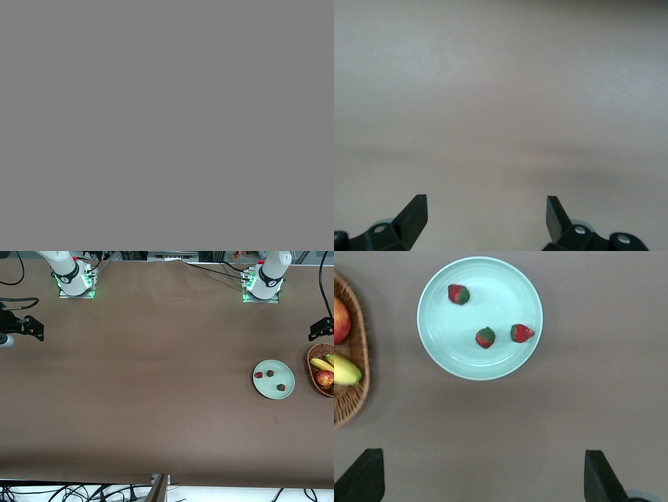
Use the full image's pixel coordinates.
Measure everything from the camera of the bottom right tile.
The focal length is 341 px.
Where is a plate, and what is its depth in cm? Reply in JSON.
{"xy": [504, 285], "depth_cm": 55.0}
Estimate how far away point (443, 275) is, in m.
0.532
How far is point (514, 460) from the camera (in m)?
0.611
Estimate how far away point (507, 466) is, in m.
0.613
